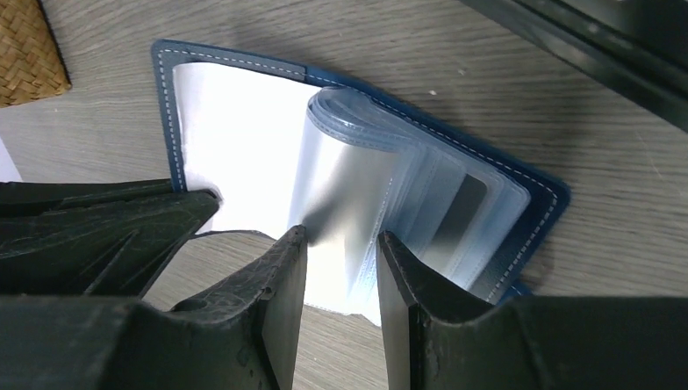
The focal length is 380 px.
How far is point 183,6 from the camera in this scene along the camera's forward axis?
0.18 metres

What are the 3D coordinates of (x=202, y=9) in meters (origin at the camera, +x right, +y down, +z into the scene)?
(-0.067, -0.087, 0.178)

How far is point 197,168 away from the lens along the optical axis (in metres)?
0.18

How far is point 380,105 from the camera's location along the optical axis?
5.40 inches

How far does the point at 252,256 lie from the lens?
9.51 inches

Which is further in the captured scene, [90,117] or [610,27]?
[90,117]

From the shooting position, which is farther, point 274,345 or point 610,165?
point 610,165

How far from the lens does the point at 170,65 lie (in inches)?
5.72

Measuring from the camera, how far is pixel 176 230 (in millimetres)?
183

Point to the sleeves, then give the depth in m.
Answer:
(360, 176), 0.134 m

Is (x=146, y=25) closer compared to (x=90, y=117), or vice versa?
(x=146, y=25)

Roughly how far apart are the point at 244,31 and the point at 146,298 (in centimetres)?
34.9

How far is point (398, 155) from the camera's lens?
127 millimetres

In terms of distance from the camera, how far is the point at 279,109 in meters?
0.15

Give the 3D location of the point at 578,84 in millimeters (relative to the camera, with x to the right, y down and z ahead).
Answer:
(64, -30, 101)

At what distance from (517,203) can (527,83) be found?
0.04 meters

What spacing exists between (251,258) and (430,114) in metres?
0.16
